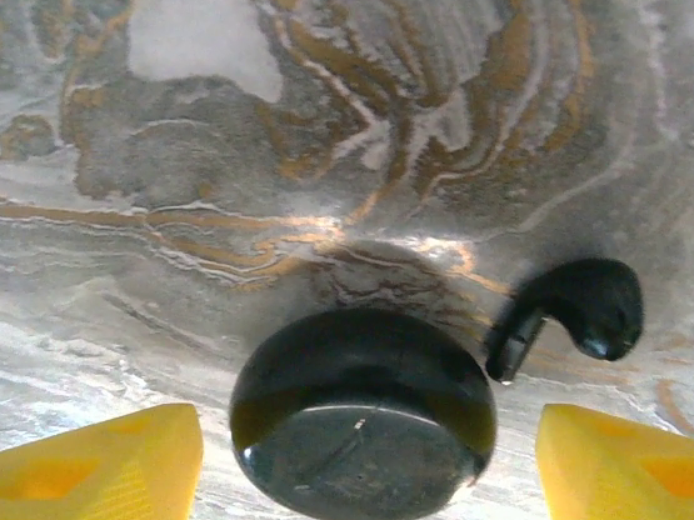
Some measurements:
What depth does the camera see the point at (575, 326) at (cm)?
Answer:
8.1
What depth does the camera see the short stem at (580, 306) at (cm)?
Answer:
8.0
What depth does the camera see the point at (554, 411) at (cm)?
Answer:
8.3
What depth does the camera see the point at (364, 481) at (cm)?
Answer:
8.7
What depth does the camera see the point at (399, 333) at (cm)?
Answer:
8.4
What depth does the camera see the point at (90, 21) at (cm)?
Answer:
7.1
